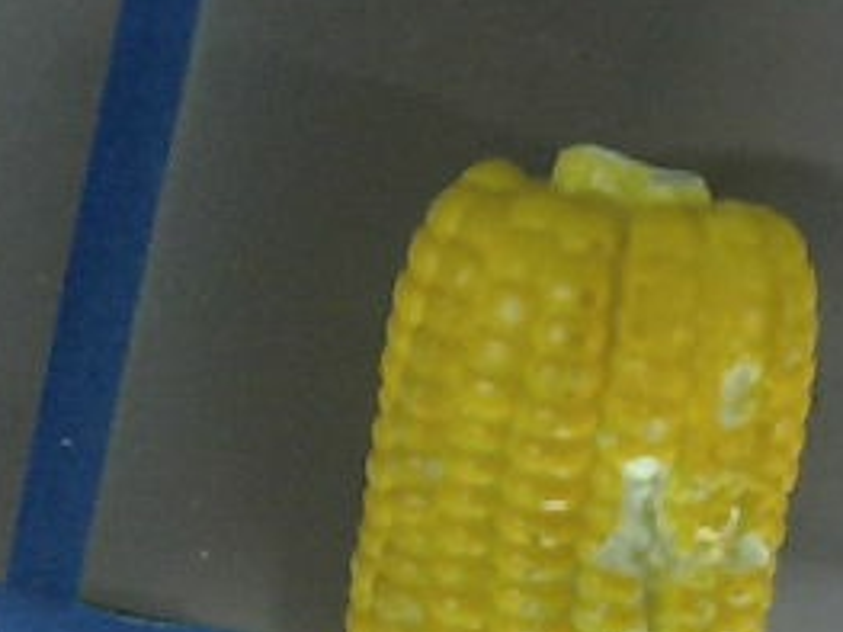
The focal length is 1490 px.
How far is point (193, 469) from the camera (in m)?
0.206
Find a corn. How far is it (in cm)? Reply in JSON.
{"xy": [594, 396], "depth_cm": 16.1}
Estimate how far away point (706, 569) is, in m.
0.166
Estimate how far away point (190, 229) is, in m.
0.201
